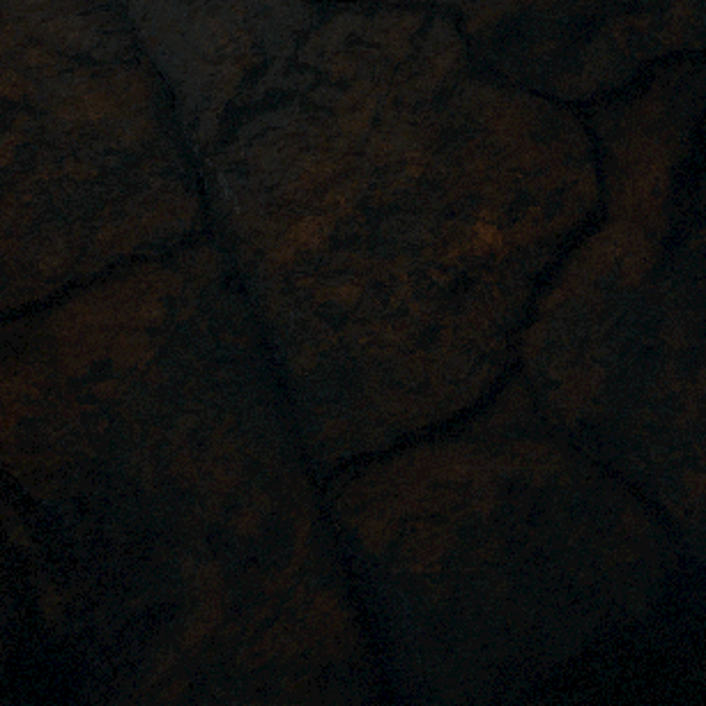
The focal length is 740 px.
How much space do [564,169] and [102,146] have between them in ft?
7.04

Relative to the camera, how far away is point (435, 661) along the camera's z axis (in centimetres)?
295

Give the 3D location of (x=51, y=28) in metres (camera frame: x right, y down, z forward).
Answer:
(-1.29, -1.43, 3.52)

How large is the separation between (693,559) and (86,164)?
3290mm

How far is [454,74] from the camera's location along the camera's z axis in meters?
3.45

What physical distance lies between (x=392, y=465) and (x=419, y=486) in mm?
155

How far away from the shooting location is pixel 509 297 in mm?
3440

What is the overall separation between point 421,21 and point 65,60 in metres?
1.61

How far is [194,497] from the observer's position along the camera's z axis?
3.46m

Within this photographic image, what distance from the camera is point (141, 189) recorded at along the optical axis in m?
3.65

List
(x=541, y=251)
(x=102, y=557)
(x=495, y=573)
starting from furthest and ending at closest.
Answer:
(x=102, y=557) → (x=541, y=251) → (x=495, y=573)

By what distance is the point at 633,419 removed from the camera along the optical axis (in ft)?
11.4

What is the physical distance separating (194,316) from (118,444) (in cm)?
67

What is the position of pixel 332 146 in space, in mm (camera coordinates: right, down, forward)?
(-72, -974, 3530)

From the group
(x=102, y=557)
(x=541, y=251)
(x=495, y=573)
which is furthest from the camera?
(x=102, y=557)

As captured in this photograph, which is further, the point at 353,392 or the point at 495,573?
the point at 353,392

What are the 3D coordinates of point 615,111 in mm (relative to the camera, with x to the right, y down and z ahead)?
(1322, -1212, 3515)

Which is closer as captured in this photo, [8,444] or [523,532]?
[523,532]

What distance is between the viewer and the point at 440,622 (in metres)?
3.01

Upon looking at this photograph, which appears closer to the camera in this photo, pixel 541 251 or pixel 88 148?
pixel 541 251

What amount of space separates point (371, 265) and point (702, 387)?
1747 millimetres

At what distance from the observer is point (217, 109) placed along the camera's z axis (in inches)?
143

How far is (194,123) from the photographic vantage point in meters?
3.71
